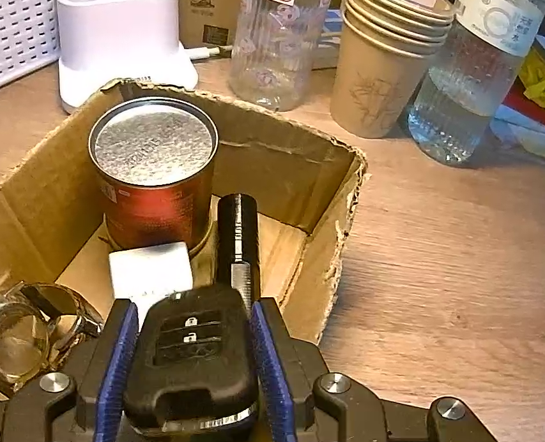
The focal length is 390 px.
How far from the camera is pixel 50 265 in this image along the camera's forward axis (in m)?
0.168

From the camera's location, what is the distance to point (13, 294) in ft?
0.449

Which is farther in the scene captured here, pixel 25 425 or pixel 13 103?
pixel 13 103

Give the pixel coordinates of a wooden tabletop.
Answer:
(489,285)

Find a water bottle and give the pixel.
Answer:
(489, 18)

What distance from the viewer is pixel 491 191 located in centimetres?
28.9

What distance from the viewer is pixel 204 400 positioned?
92 millimetres

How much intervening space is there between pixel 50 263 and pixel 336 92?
226 millimetres

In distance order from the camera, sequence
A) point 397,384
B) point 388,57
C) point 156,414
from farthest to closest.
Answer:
point 388,57 > point 397,384 > point 156,414

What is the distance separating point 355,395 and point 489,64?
0.237m

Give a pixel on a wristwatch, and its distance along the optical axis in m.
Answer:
(22,343), 0.132 m

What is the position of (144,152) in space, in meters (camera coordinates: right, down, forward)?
(-0.052, -0.028, 0.153)

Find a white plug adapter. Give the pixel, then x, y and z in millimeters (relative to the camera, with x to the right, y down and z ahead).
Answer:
[149, 273], at (-51, 22, 159)

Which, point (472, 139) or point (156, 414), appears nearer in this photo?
point (156, 414)

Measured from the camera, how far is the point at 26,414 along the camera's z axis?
6.0 centimetres

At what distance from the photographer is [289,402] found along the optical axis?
0.252ft

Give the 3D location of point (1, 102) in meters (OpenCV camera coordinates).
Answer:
(-0.203, -0.091, 0.239)

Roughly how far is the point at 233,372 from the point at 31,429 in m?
0.054

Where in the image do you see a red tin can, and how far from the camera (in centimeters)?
[153,171], 14.8 centimeters

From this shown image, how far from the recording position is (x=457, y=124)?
26.8 cm

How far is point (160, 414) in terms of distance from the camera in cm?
8.9

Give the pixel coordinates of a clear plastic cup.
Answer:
[281, 30]

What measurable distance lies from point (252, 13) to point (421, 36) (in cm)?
10.9
